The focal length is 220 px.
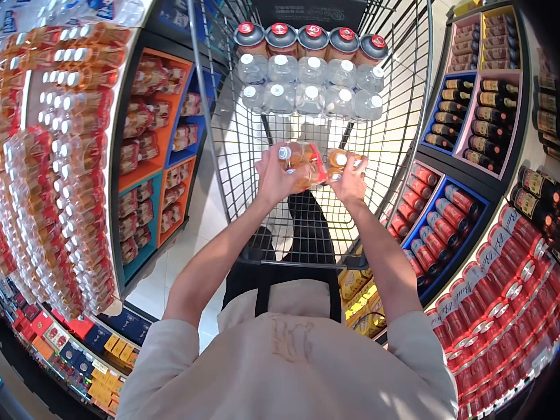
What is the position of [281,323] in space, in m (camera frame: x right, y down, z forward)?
(0.006, 0.180, 0.310)

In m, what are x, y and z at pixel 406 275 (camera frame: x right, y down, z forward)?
(0.220, 0.111, 0.311)

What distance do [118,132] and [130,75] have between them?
16.1cm

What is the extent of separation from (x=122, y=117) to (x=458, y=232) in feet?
3.90

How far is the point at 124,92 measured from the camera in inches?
14.96

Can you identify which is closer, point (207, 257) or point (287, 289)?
point (207, 257)

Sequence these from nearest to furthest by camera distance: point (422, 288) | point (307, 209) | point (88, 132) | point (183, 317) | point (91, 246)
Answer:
point (183, 317), point (88, 132), point (91, 246), point (422, 288), point (307, 209)

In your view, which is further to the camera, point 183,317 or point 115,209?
point 115,209

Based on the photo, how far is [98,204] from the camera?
0.48 metres

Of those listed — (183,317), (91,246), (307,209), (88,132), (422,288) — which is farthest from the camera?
(307,209)

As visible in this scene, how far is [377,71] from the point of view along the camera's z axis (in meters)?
0.41

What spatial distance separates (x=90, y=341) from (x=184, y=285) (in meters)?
2.51

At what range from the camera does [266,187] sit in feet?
1.44

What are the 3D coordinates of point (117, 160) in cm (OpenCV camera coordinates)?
(-45.2, -14.1, 46.7)

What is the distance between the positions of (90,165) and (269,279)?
1.892ft

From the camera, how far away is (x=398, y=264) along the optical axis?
0.33 metres

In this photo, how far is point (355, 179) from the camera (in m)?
0.54

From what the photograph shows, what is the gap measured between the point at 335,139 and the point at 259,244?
30.75 inches

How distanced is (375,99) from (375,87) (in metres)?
0.16

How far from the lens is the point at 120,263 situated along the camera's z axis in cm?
67.4

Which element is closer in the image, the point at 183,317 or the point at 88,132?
the point at 183,317

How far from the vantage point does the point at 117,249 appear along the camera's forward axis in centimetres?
63.0

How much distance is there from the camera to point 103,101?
0.34 m
